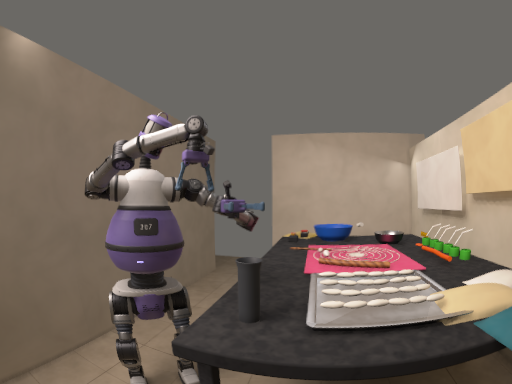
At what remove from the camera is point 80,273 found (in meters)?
1.39

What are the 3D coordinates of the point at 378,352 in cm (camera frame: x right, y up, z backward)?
(33.2, -43.5, -48.1)

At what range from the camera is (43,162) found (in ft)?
3.70

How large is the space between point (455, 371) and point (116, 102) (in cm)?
339.2

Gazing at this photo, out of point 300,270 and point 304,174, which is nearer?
point 300,270

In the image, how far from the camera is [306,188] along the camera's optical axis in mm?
3490

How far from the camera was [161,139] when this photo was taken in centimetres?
76.4

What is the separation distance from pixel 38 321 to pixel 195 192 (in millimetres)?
1450

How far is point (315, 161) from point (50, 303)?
11.636 feet

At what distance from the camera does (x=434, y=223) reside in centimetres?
231.2

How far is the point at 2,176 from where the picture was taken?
2.692ft

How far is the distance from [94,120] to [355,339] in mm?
2142

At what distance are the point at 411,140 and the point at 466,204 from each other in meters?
1.78

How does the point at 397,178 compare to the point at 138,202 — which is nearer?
the point at 138,202

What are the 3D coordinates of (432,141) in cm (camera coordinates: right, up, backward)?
(216.0, 61.8, -230.8)

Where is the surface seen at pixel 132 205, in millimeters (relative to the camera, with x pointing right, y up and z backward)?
(-568, -62, -992)

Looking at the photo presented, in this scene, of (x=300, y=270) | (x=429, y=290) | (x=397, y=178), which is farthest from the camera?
(x=397, y=178)

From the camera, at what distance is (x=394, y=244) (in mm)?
1955

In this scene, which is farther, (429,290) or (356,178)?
(356,178)

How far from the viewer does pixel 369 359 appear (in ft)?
1.51

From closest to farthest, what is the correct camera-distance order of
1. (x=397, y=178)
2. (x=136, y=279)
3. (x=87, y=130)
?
(x=136, y=279) → (x=87, y=130) → (x=397, y=178)

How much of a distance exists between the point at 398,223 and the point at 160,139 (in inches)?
136.79

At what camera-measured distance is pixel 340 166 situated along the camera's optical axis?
11.076 feet
